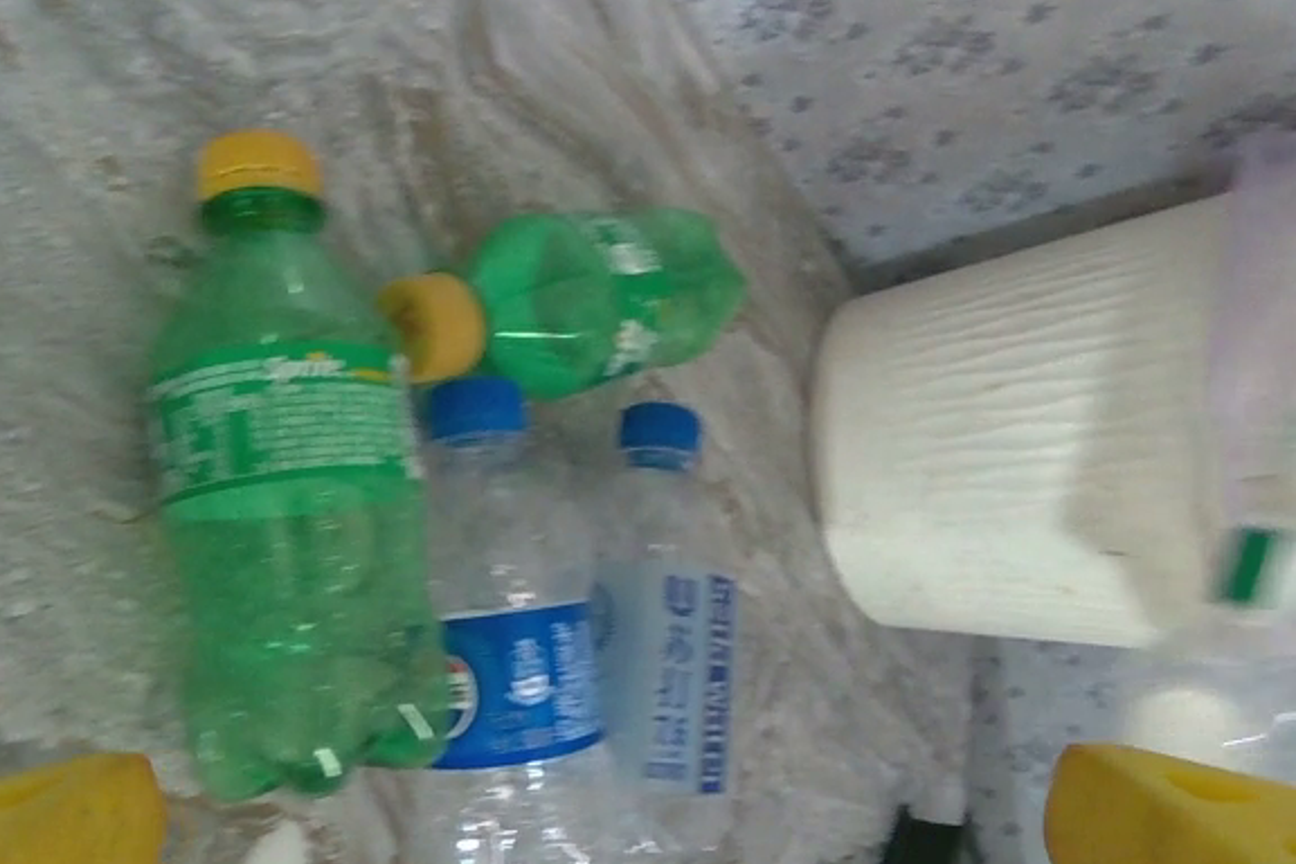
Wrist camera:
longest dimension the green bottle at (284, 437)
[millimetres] I make the green bottle at (284, 437) about 159 millimetres.
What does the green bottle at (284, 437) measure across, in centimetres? Best guess: 5.6 centimetres.
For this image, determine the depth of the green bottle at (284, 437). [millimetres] About 190 millimetres.
